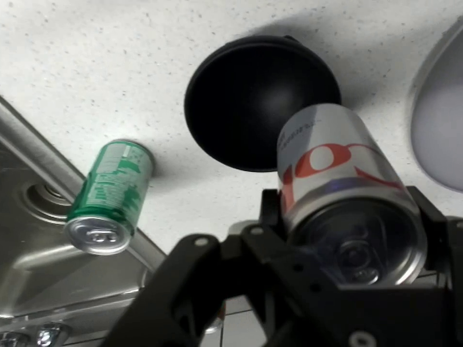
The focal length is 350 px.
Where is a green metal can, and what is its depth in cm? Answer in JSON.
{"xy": [115, 185], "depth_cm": 31.5}
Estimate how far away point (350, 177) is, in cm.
14.0
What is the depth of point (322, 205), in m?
0.133
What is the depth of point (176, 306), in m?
0.091
